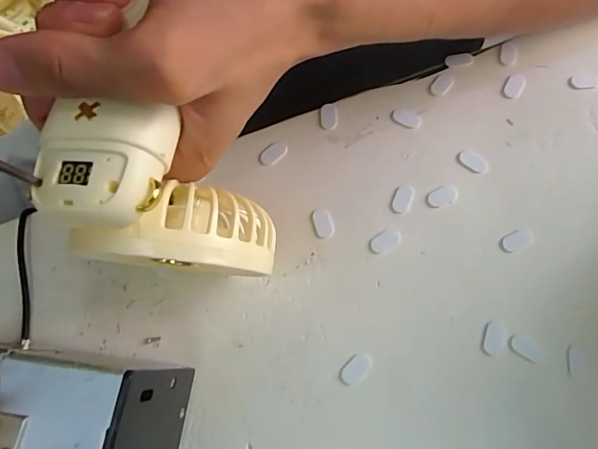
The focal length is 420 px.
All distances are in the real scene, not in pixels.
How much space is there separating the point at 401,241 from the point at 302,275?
61mm

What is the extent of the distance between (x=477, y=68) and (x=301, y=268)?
0.175 metres

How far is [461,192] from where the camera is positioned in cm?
24.6

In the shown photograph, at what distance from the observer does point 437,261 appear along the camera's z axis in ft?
0.778

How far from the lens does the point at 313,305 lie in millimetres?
236

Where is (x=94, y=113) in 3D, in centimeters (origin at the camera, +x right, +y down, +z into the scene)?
(-6.8, -3.7, 14.3)

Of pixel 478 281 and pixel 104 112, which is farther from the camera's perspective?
pixel 478 281

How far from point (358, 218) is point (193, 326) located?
0.368 feet

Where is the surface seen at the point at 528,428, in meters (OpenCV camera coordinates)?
(0.116, 0.103, 0.206)

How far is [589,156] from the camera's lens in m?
0.246

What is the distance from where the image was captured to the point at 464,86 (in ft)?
0.875

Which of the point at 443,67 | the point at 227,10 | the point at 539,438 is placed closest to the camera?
the point at 227,10

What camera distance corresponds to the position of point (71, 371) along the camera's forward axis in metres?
0.159

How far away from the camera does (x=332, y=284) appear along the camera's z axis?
0.238 m

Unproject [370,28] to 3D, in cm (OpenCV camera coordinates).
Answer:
(2.9, -7.9, 16.9)

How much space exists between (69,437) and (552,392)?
0.219 m

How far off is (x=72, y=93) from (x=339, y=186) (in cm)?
15.3

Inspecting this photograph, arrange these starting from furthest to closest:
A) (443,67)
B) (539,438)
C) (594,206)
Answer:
(443,67)
(594,206)
(539,438)

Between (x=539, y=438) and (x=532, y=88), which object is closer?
(x=539, y=438)

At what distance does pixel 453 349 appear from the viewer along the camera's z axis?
223mm

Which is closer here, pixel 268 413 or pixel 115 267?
pixel 268 413

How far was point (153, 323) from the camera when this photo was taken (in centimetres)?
24.1

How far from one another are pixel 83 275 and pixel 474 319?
22.5 cm
